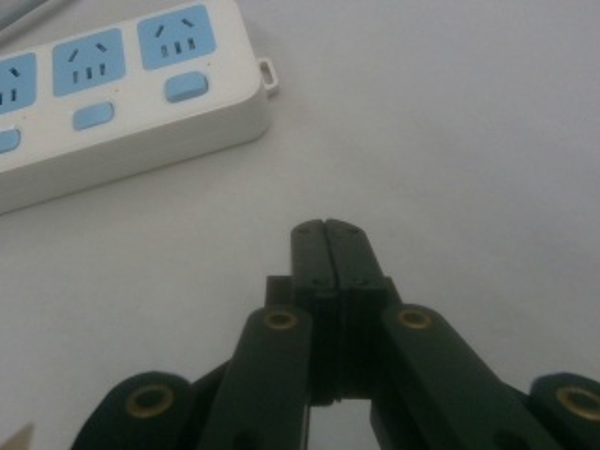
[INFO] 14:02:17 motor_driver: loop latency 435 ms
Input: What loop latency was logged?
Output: The logged loop latency was 435 ms.
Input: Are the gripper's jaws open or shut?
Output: The gripper's jaws are shut.
Input: So which is further, the surface at [310, 156] or the surface at [392, 349]?
Output: My answer is the surface at [310, 156].
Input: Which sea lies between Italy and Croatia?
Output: The Adriatic Sea
Input: How far off is the surface at [194, 347] from whoever took this picture?
Output: 6.2 inches, roughly.
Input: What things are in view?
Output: A power strip, a black gripper and a pale surface
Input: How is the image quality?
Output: Slightly soft and grainy, with dull lighting
Input: The surface at [404, 29] vs the power strip at [83, 104]: is the first one nearer the camera?
Output: Nope.
